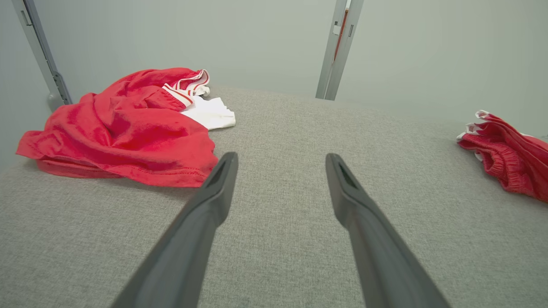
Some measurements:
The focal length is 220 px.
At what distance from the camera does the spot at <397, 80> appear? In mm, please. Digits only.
753
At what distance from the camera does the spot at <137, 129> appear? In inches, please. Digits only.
9.4
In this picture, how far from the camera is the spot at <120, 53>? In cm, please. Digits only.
74.2
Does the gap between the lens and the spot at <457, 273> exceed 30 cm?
No.
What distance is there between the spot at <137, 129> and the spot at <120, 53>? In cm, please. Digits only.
71.5
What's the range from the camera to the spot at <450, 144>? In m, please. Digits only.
0.358
